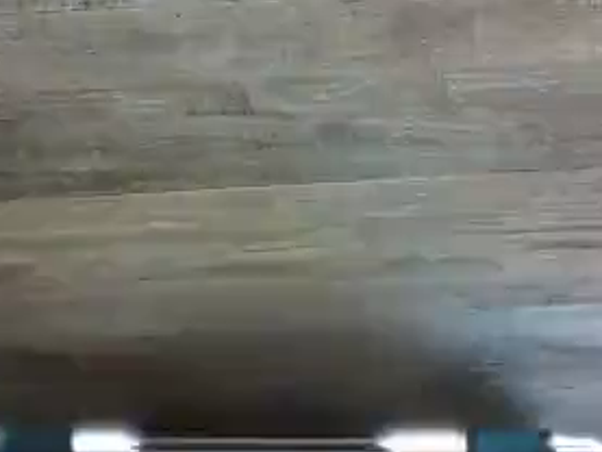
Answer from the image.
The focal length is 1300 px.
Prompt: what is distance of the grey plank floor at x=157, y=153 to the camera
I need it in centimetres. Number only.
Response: 98.8

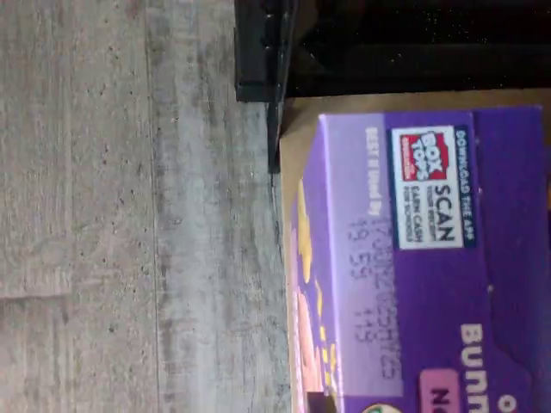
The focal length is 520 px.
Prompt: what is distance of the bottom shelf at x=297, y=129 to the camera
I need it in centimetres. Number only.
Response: 31.1

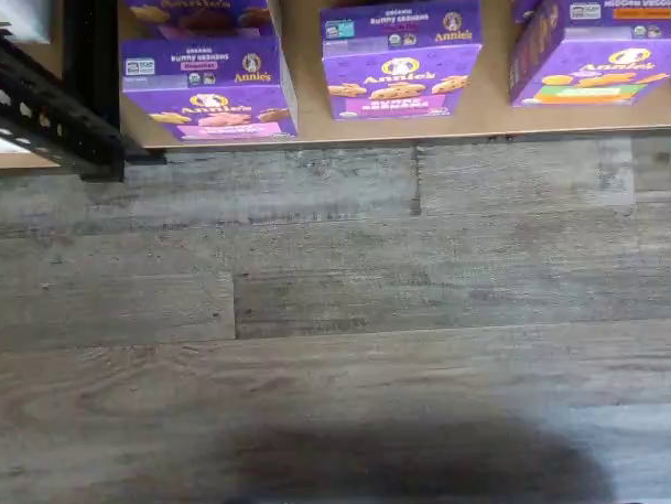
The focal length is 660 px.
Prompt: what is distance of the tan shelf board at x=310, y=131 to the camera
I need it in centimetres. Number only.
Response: 78.1

